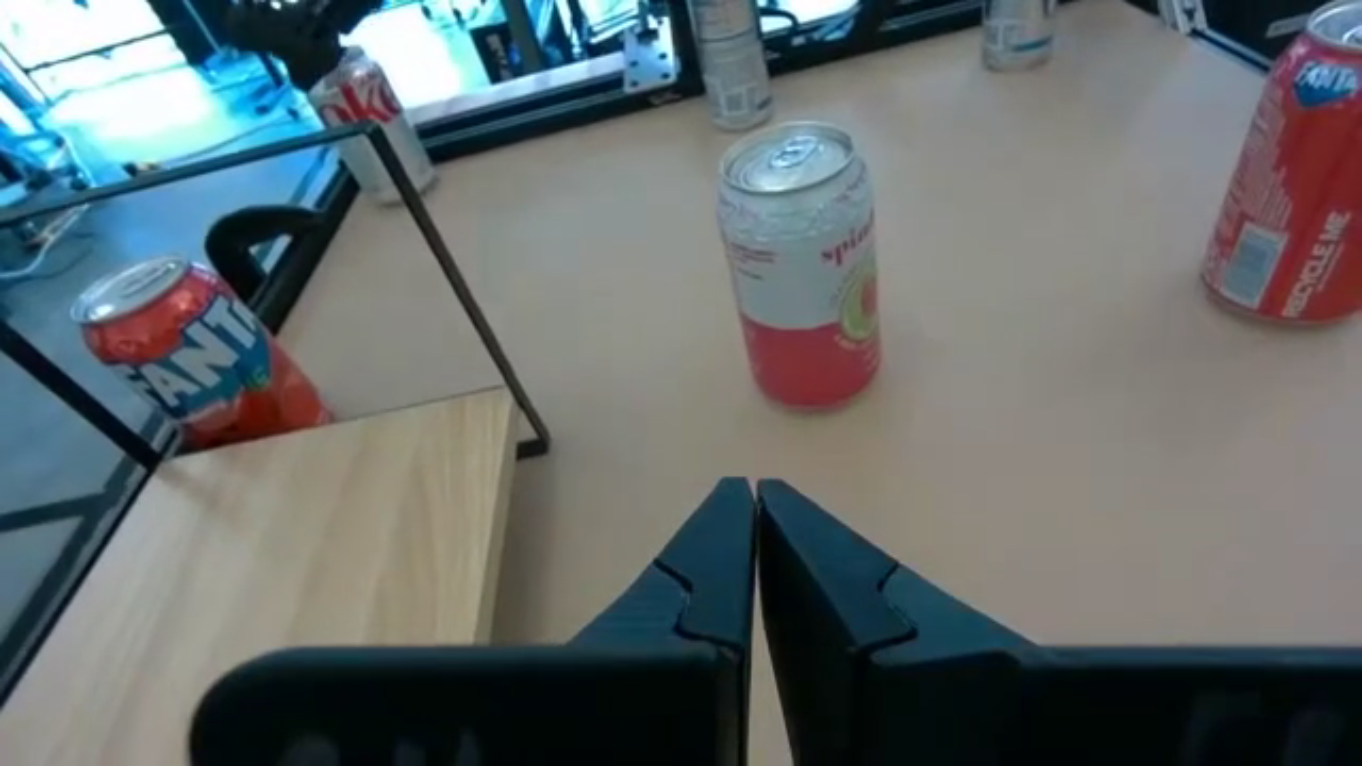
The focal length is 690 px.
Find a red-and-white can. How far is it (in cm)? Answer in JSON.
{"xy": [1284, 254], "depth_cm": 29.0}
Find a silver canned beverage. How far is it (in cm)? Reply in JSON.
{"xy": [1033, 39], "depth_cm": 51.8}
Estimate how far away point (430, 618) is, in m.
0.25
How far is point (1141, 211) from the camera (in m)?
0.40
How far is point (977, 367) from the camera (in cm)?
34.0
